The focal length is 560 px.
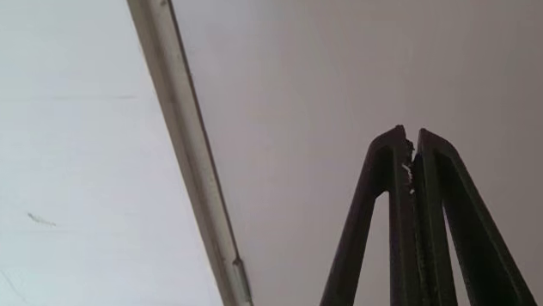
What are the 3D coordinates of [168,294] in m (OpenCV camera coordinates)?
(-0.164, 0.232, 0.947)

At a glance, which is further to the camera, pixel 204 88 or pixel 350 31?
pixel 204 88

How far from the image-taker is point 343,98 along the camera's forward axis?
0.687m

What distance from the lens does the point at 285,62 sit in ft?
2.192

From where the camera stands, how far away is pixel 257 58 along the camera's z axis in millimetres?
671

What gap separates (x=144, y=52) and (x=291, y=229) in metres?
0.347

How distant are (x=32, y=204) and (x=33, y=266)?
153mm

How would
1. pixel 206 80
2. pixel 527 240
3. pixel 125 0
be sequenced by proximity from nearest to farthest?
pixel 125 0, pixel 206 80, pixel 527 240

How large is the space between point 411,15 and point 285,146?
245 millimetres

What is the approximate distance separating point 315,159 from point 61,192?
35.4 centimetres

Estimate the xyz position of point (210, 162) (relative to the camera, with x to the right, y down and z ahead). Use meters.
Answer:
(-0.081, 0.013, 0.789)

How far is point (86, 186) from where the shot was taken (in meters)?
0.807

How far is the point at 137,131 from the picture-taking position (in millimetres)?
729

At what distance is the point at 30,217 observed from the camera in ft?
2.846

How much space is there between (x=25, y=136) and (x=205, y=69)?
25.3cm

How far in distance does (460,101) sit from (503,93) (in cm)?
5.3

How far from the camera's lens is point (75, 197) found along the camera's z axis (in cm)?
82.3

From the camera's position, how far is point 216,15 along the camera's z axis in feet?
2.112

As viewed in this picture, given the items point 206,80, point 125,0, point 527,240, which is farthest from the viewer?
point 527,240

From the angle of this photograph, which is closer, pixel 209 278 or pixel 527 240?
pixel 527 240

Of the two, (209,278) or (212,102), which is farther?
(209,278)

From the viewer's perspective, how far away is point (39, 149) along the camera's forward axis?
775mm

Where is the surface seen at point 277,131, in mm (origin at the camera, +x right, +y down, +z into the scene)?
(11, -28, 735)
